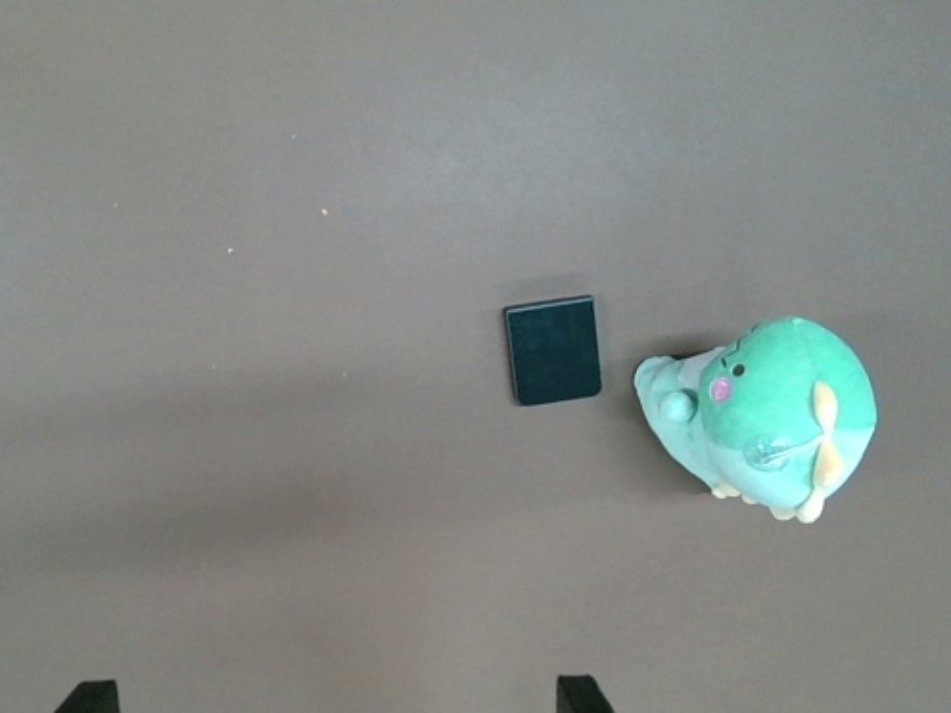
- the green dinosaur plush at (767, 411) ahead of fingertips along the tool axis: 30cm
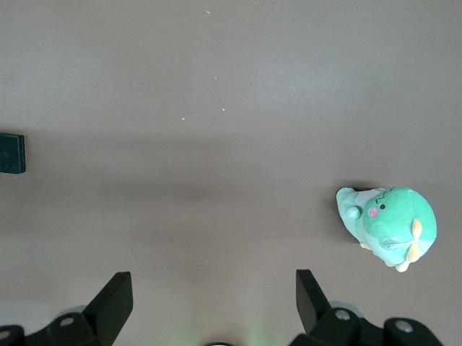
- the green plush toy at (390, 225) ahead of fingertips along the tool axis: 25cm
